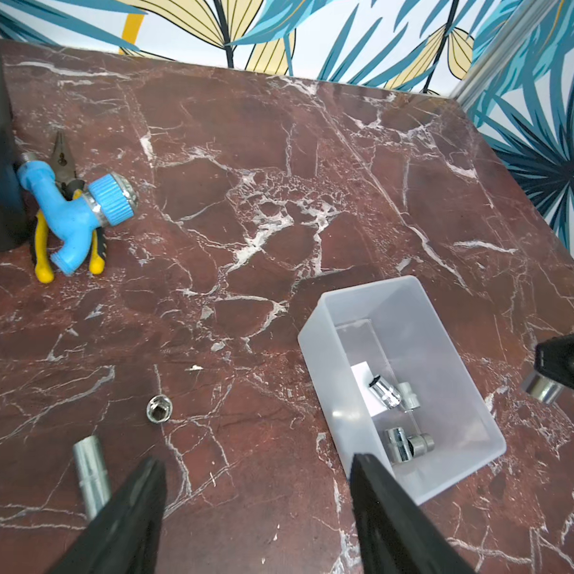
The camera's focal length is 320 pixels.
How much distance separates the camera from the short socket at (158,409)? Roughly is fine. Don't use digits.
Two hundred forty-eight millimetres.
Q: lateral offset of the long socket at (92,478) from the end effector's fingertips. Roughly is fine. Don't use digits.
One hundred seven millimetres to the left.
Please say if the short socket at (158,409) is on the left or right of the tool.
Left.
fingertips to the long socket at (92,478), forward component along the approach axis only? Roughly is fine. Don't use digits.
Seventy-one millimetres.
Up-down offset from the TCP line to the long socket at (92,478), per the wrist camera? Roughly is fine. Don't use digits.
One hundred ten millimetres down.
